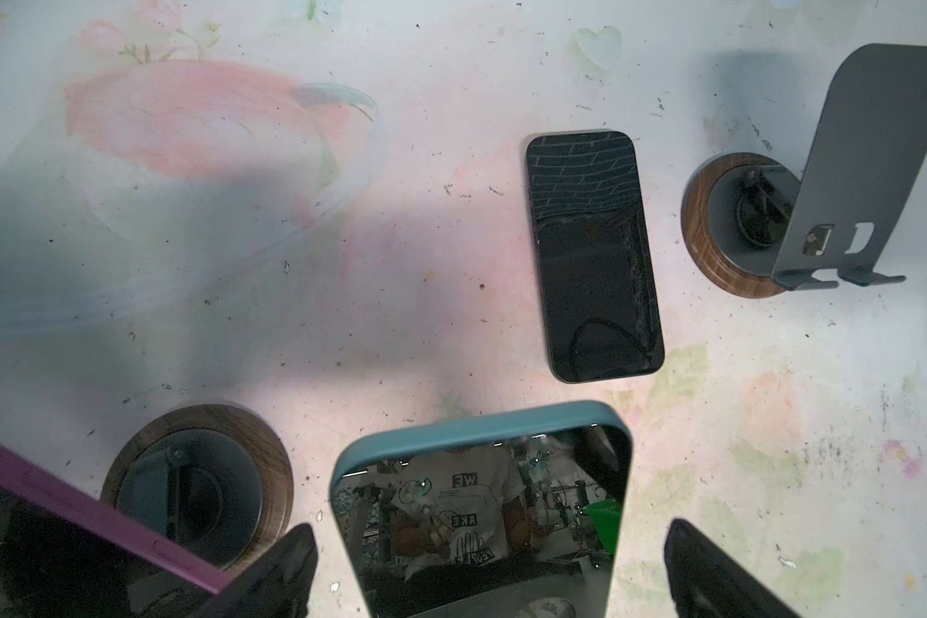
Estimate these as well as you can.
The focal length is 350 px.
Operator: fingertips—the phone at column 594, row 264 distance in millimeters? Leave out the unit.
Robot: 170
